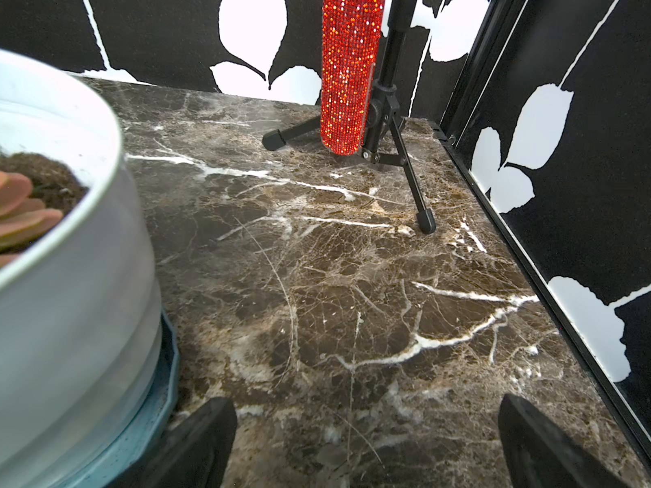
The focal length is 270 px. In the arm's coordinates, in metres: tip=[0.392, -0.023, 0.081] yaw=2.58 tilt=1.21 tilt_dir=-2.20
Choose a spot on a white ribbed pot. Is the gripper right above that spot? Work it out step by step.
White ribbed pot: at (70, 307)
Going straight down, the gripper lands at: (340, 446)
Error right in the picture ≈ -0.078 m
Error up in the picture ≈ 0.007 m
Picture right, in the arm's axes = (cos(yaw), sin(yaw)) = (cos(2.58), sin(2.58)) = (-0.846, 0.533)
Picture up, in the arm's axes = (-sin(yaw), cos(yaw)) = (-0.533, -0.846)
Move = error right · picture right + error up · picture up = -0.078 · (-0.846, 0.533) + 0.007 · (-0.533, -0.846) = (0.062, -0.047) m
New position = tip + move = (0.392, -0.023) + (0.062, -0.047) = (0.454, -0.070) m
Length of the move = √(0.062² + (-0.047)²) = 0.078 m
Lined up (within 0.02 m)? 0.078 ≥ 0.02, so no
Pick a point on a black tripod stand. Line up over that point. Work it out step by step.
Black tripod stand: at (384, 119)
Going straight down, the gripper lands at: (340, 446)
Error right in the picture ≈ 0.018 m
Error up in the picture ≈ 0.235 m
Picture right, in the arm's axes = (cos(yaw), sin(yaw)) = (cos(2.58), sin(2.58)) = (-0.846, 0.533)
Picture up, in the arm's axes = (-sin(yaw), cos(yaw)) = (-0.533, -0.846)
Move = error right · picture right + error up · picture up = 0.018 · (-0.846, 0.533) + 0.235 · (-0.533, -0.846) = (-0.140, -0.189) m
New position = tip + move = (0.392, -0.023) + (-0.140, -0.189) = (0.252, -0.212) m
Length of the move = √((-0.140)² + (-0.189)²) = 0.235 m
Lined up before moving (within 0.02 m)? 0.235 ≥ 0.02, so no
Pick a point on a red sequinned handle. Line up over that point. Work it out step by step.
Red sequinned handle: at (352, 17)
Going straight down, the gripper lands at: (340, 446)
Error right in the picture ≈ -0.022 m, ignoring height (the point only appears right of the landing spot because of the viewpoint)
Error up in the picture ≈ 0.180 m
Picture right, in the arm's axes = (cos(yaw), sin(yaw)) = (cos(2.58), sin(2.58)) = (-0.846, 0.533)
Picture up, in the arm's axes = (-sin(yaw), cos(yaw)) = (-0.533, -0.846)
Move = error right · picture right + error up · picture up = -0.022 · (-0.846, 0.533) + 0.180 · (-0.533, -0.846) = (-0.077, -0.164) m
New position = tip + move = (0.392, -0.023) + (-0.077, -0.164) = (0.315, -0.187) m
Length of the move = √((-0.077)² + (-0.164)²) = 0.181 m
Lined up before moving (within 0.02 m)? 0.181 ≥ 0.02, so no
